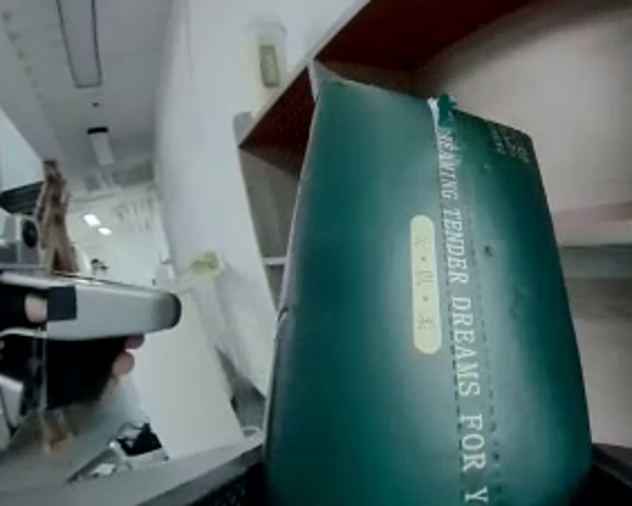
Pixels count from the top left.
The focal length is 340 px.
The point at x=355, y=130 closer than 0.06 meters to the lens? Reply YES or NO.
NO.

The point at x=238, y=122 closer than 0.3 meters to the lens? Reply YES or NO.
NO.

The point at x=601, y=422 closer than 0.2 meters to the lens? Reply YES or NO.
NO.

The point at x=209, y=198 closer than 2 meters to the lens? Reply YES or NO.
YES.

